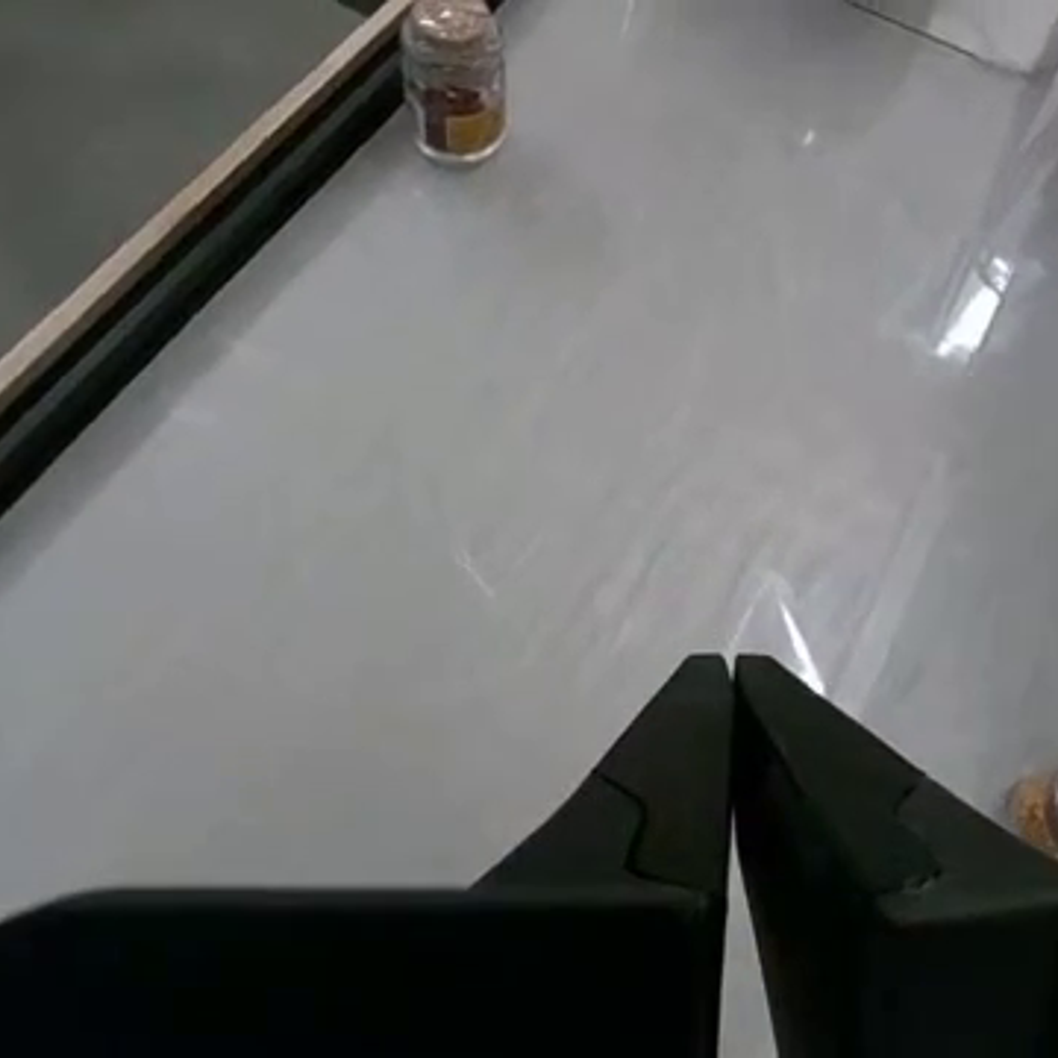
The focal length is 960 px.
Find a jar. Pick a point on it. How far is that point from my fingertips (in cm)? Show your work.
Where the fingertips would meet: pixel (737, 703), depth ~ 11.0 cm
Jar: pixel (471, 86), depth ~ 38.1 cm
Forward = object depth - fingertip depth = 38.1 - 11.0 = 27.1 cm
Right of the fingertips ~ -8.2 cm
Down from the fingertips ~ -20.0 cm
Total distance = sqrt(forward**2 + right**2 + down**2) = sqrt(27.1**2 + (-8.2)**2 + (-20.0)**2) = 34.7 cm
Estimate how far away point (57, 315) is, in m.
0.35
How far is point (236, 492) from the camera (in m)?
0.34
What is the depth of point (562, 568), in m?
0.34
